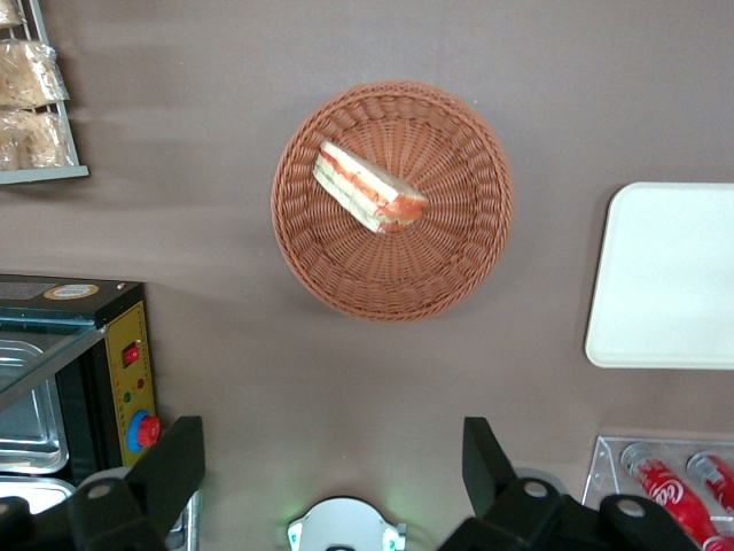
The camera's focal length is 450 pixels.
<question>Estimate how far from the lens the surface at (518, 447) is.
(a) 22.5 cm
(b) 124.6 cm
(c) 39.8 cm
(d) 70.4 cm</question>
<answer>d</answer>
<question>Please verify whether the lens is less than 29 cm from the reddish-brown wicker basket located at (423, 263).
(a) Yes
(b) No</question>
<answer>b</answer>
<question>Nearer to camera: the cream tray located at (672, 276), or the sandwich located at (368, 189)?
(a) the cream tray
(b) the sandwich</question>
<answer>b</answer>
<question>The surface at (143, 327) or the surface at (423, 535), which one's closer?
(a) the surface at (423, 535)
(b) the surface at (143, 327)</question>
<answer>b</answer>
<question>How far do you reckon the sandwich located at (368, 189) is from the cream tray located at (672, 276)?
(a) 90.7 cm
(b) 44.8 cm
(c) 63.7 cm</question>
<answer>b</answer>
